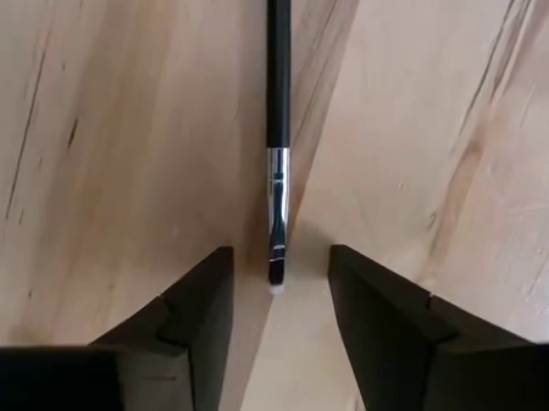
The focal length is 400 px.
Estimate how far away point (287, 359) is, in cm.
10.0
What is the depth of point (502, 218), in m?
0.095
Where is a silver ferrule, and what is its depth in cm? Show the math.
Pixel: (279, 154)
Edge pixels: (279, 148), (279, 257)
Apparent size = 257 - 148 = 109 px
Real size: about 2.6 cm
Distance from the camera = focal length * real size / apparent size = 400 * 2.6 / 109 = 9.5 cm
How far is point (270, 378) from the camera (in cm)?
10.1
